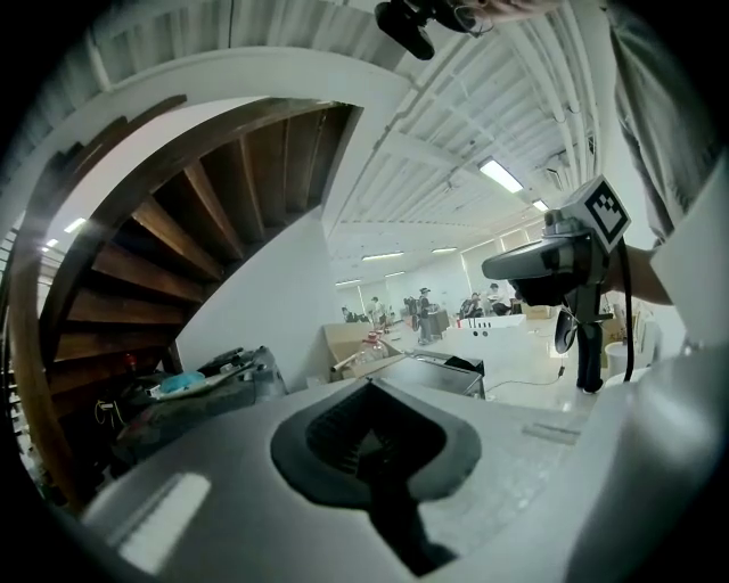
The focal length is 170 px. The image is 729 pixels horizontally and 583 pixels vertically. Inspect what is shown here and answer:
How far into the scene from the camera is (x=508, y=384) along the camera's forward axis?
1691 millimetres

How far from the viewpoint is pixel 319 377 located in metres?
1.542

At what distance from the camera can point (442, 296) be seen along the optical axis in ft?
17.771

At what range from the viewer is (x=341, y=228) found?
2.680 m

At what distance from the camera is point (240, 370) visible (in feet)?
1.772

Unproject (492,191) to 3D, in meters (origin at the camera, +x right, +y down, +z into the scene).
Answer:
(2.215, -1.786, 2.325)

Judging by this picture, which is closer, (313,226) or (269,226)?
(269,226)

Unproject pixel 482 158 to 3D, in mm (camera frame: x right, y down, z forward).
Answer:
(1212, -1406, 1297)

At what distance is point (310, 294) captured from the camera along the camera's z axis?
1.742 metres

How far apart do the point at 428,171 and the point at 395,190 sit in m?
0.500

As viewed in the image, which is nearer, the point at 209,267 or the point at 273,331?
the point at 209,267

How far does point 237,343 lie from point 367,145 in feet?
6.553

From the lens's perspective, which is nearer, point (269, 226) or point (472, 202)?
point (269, 226)

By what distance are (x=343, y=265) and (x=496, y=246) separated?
4.653m

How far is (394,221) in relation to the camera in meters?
3.059

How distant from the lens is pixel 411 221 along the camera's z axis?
3.191 meters

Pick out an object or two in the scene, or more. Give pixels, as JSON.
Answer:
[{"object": "wooden staircase", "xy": [194, 216]}]

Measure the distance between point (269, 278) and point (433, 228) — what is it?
3492 millimetres
